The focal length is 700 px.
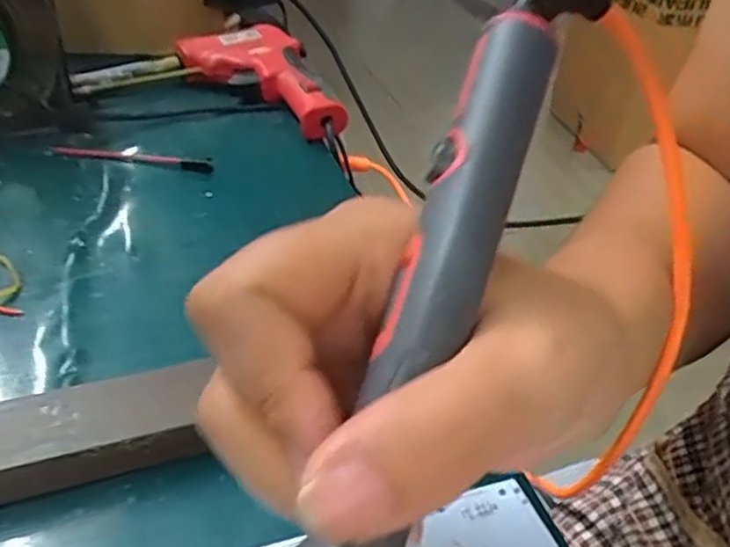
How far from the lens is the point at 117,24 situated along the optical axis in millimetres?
564

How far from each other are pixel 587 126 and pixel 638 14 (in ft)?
1.363

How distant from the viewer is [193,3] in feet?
1.894

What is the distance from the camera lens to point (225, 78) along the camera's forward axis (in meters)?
0.517

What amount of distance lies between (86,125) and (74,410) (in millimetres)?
272

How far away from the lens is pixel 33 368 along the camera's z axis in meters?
0.290

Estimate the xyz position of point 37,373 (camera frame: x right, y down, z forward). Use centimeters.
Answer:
(-13.4, 4.1, 28.8)

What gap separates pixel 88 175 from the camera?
42.0 centimetres

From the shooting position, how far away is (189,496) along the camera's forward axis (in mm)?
247

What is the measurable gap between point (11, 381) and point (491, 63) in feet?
0.756

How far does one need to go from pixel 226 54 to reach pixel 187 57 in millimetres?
29

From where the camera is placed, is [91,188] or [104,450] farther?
[91,188]

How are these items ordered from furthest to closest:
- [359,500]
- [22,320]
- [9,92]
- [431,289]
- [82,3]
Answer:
1. [82,3]
2. [9,92]
3. [22,320]
4. [431,289]
5. [359,500]

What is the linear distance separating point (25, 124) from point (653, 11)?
177.9 centimetres

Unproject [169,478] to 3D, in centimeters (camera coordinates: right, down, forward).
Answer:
(-7.0, 7.3, 25.1)

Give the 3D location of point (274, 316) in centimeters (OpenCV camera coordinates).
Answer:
(-1.8, 0.8, 13.9)

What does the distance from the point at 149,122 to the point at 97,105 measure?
0.043 m

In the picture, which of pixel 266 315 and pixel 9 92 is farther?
pixel 9 92

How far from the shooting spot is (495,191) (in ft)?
0.502

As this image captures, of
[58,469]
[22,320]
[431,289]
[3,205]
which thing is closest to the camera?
[431,289]

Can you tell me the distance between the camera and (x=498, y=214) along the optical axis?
6.02 inches

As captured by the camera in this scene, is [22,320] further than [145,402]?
Yes

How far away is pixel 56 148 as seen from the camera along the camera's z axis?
438 millimetres
